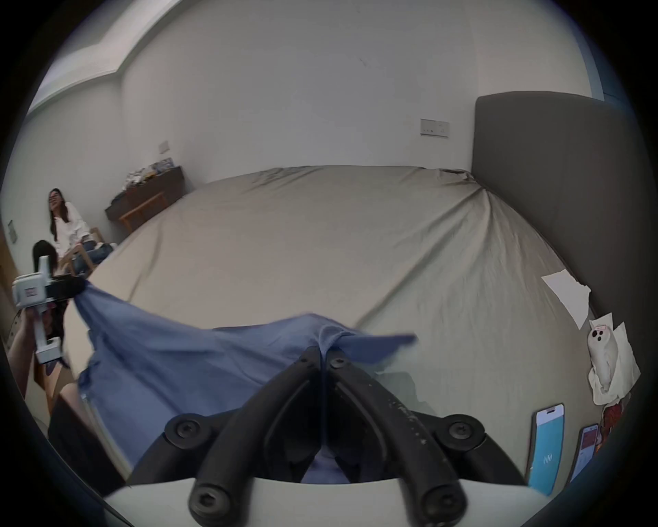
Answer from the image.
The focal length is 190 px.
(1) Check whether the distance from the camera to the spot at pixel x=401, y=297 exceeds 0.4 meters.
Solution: No
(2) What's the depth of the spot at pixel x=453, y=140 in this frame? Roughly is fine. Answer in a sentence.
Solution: In camera coordinates, the spot at pixel x=453, y=140 has a depth of 0.84 meters.
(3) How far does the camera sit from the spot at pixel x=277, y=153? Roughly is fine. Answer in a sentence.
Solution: From where the picture was taken, the spot at pixel x=277, y=153 is about 1.14 meters away.
